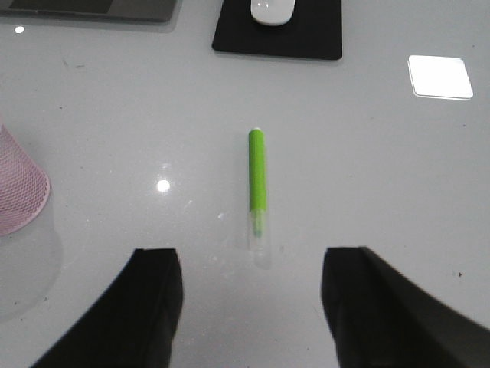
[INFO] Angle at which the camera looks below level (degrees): 59 degrees
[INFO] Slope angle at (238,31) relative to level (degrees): 0 degrees
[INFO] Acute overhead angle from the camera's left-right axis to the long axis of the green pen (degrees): 90 degrees
